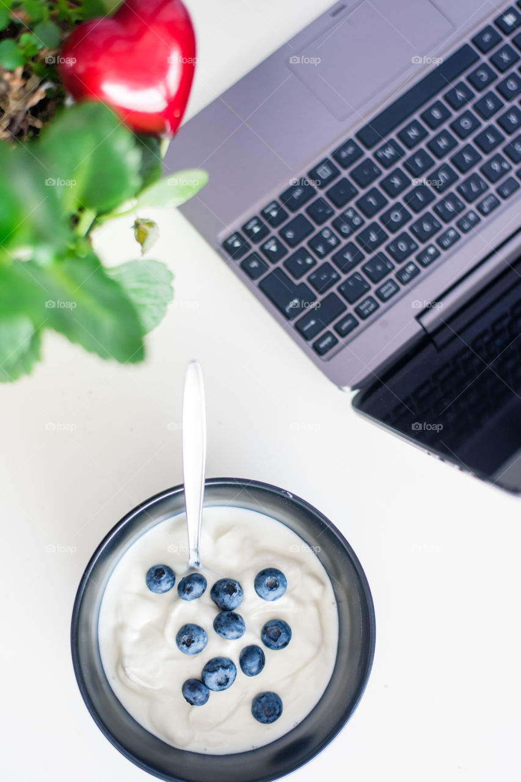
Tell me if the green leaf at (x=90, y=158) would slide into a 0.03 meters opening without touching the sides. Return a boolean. False
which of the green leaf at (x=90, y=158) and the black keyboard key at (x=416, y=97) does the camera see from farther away The black keyboard key
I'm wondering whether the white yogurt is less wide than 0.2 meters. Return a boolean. True
